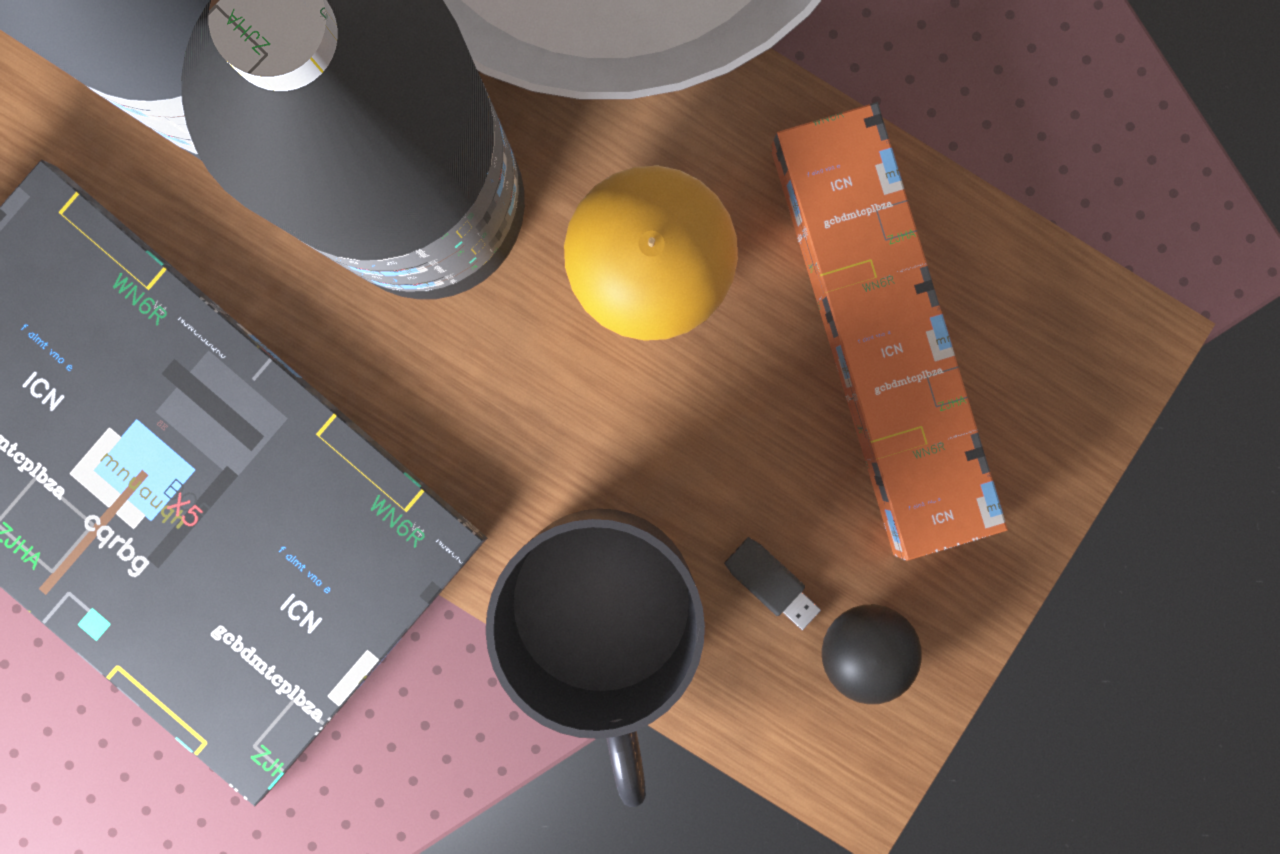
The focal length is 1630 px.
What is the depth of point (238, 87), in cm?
44.6
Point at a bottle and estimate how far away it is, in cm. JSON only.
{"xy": [357, 136], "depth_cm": 46.1}
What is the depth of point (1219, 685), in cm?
135.6
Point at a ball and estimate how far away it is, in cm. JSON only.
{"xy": [871, 654], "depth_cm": 68.2}
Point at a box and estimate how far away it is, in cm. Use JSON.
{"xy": [194, 497], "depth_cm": 70.5}
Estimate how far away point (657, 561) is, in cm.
72.1
